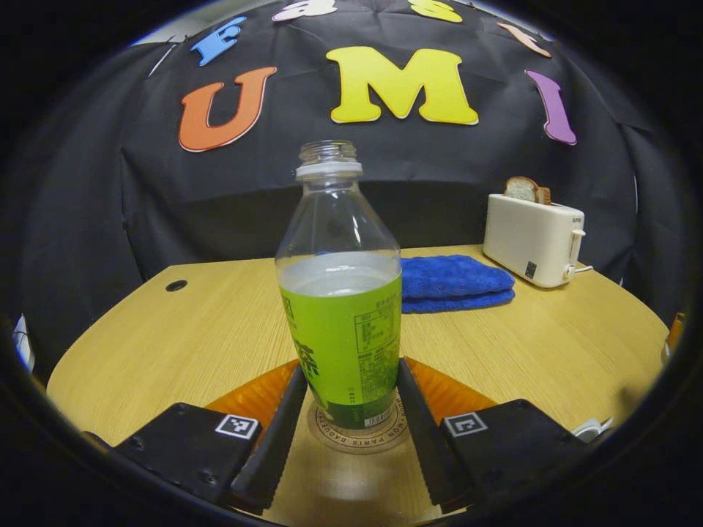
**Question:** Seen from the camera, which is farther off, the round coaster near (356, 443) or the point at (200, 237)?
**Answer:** point at (200, 237)

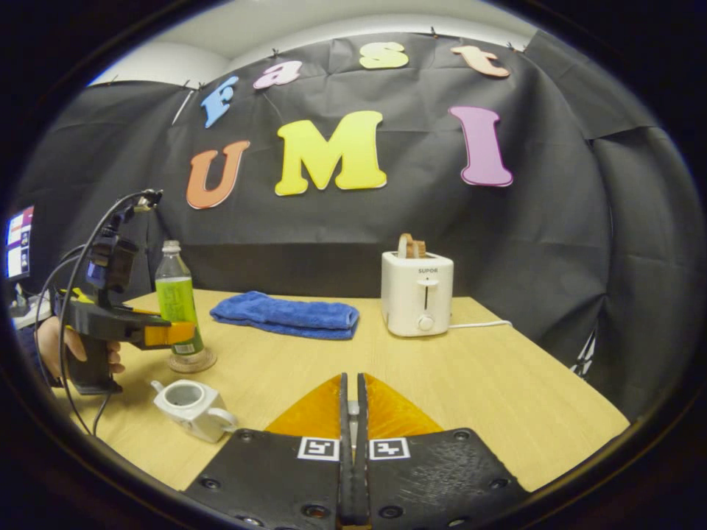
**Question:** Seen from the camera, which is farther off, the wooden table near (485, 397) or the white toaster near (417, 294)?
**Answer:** white toaster

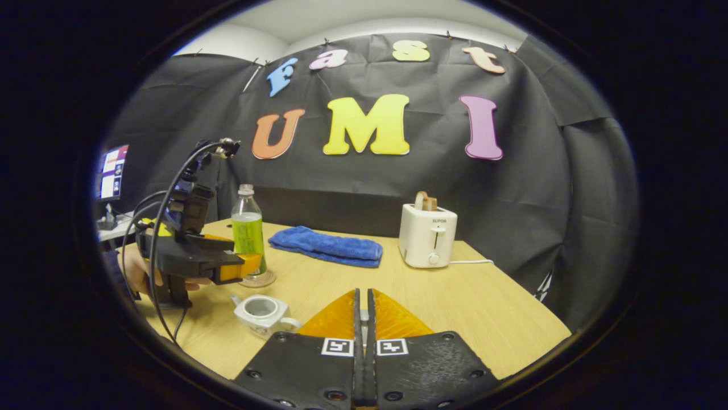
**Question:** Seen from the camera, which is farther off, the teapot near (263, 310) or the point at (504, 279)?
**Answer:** point at (504, 279)

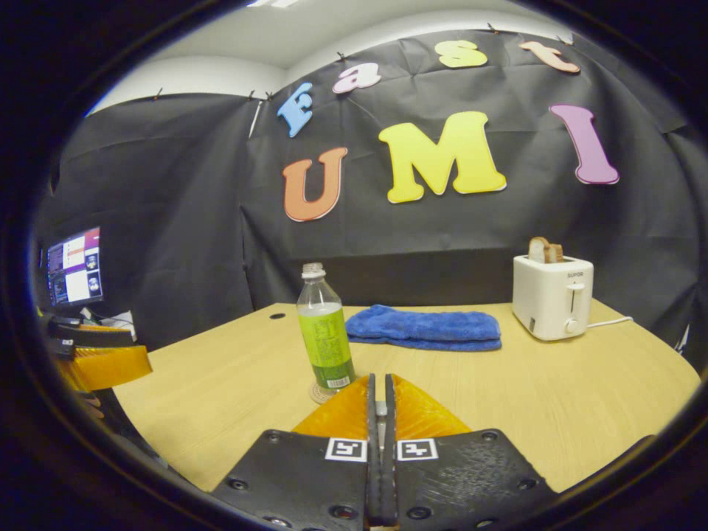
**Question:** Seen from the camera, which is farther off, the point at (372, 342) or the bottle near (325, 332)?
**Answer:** point at (372, 342)

